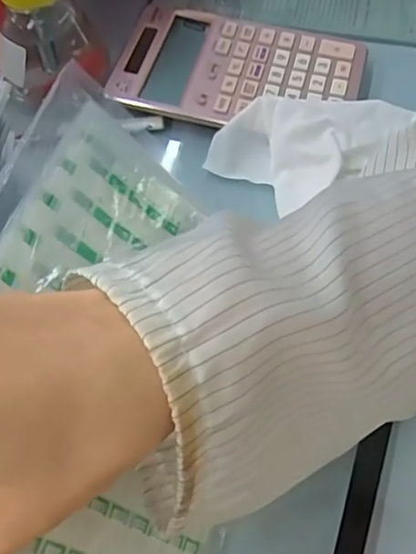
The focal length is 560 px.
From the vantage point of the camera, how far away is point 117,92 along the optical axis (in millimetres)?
397

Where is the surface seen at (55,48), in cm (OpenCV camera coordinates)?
(-10.9, -16.4, 39.8)

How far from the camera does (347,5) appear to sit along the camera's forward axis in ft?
1.512

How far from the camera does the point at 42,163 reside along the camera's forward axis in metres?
0.246

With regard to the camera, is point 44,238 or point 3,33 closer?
point 44,238

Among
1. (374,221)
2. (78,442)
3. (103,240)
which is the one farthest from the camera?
(103,240)

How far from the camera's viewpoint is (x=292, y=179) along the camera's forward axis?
368 mm

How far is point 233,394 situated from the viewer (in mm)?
173

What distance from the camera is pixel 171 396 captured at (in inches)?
6.33

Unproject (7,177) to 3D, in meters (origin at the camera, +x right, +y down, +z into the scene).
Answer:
(-0.084, -0.042, 0.231)

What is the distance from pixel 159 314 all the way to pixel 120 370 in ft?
0.072

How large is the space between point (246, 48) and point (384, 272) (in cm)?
26.2

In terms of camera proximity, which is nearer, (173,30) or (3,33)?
(3,33)

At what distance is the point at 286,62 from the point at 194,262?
27.7cm

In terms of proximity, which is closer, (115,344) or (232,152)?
(115,344)

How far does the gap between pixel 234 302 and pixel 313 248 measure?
49 mm

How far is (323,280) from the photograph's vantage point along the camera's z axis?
196mm

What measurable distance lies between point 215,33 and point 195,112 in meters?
0.080

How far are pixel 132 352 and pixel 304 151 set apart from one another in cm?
24.3

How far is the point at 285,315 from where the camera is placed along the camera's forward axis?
0.180 m

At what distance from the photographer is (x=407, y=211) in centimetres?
24.0

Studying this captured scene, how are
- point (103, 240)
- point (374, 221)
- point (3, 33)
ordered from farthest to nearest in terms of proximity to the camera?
point (3, 33), point (103, 240), point (374, 221)

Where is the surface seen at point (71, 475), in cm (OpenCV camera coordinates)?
(-3.8, 5.5, 15.4)
